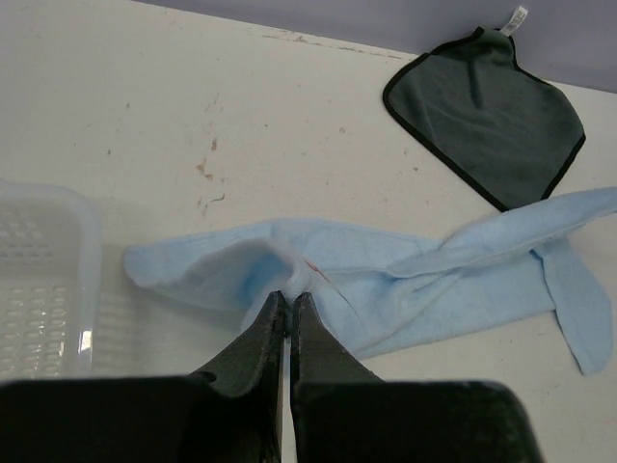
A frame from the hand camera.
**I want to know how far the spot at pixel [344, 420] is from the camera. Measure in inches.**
I'd estimate 1.2 inches.

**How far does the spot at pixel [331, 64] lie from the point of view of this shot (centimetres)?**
About 51.7 centimetres from the camera.

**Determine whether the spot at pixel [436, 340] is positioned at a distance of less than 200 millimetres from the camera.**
No.

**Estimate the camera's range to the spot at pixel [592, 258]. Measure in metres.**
Depth: 0.521 metres.

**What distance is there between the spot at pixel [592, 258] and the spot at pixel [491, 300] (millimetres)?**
I get 198 millimetres.

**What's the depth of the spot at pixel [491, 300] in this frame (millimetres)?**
Around 448 millimetres.

